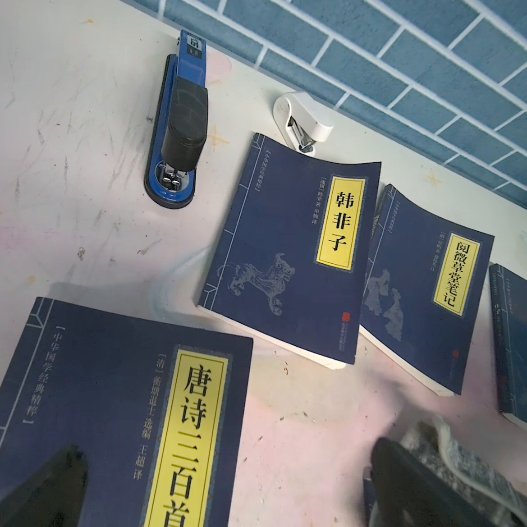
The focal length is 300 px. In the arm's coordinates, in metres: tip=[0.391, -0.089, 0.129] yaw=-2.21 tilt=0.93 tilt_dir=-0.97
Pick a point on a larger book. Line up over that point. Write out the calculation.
Larger book: pixel (110, 437)
Where the gripper would land: (168, 430)
Gap right in the image: about -0.028 m
Gap up in the image: about -0.004 m
Image right, in the arm's axes = (cos(yaw), sin(yaw)) = (cos(-2.21), sin(-2.21)) = (-0.597, -0.803)
Image up, in the arm's axes = (-sin(yaw), cos(yaw)) = (0.803, -0.597)
Move = gap right * image right + gap up * image up = -0.028 * (-0.597, -0.803) + (-0.004) * (0.803, -0.597) = (0.014, 0.025) m
New position = tip + move = (0.391, -0.089) + (0.014, 0.025) = (0.405, -0.064) m
Length of the move = sqrt(0.014^2 + 0.025^2) = 0.029 m
Lined up to begin with (within 0.02 m)? 0.029 >= 0.02, so no
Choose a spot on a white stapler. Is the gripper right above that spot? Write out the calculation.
White stapler: pixel (302, 118)
Where the gripper would land: (168, 430)
Gap right in the image: about 0.114 m
Gap up in the image: about 0.256 m
Image right, in the arm's axes = (cos(yaw), sin(yaw)) = (cos(-2.21), sin(-2.21)) = (-0.597, -0.803)
Image up, in the arm's axes = (-sin(yaw), cos(yaw)) = (0.803, -0.597)
Move = gap right * image right + gap up * image up = 0.114 * (-0.597, -0.803) + 0.256 * (0.803, -0.597) = (0.138, -0.244) m
New position = tip + move = (0.391, -0.089) + (0.138, -0.244) = (0.529, -0.333) m
Length of the move = sqrt(0.138^2 + (-0.244)^2) = 0.280 m
Lined up (within 0.02 m)? 0.280 >= 0.02, so no
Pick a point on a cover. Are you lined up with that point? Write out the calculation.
Cover: pixel (428, 255)
Where the gripper would land: (168, 430)
Gap right in the image: about 0.277 m
Gap up in the image: about 0.152 m
Image right, in the arm's axes = (cos(yaw), sin(yaw)) = (cos(-2.21), sin(-2.21)) = (-0.597, -0.803)
Image up, in the arm's axes = (-sin(yaw), cos(yaw)) = (0.803, -0.597)
Move = gap right * image right + gap up * image up = 0.277 * (-0.597, -0.803) + 0.152 * (0.803, -0.597) = (-0.043, -0.313) m
New position = tip + move = (0.391, -0.089) + (-0.043, -0.313) = (0.348, -0.402) m
Length of the move = sqrt((-0.043)^2 + (-0.313)^2) = 0.316 m
Lined up (within 0.02 m)? 0.316 >= 0.02, so no
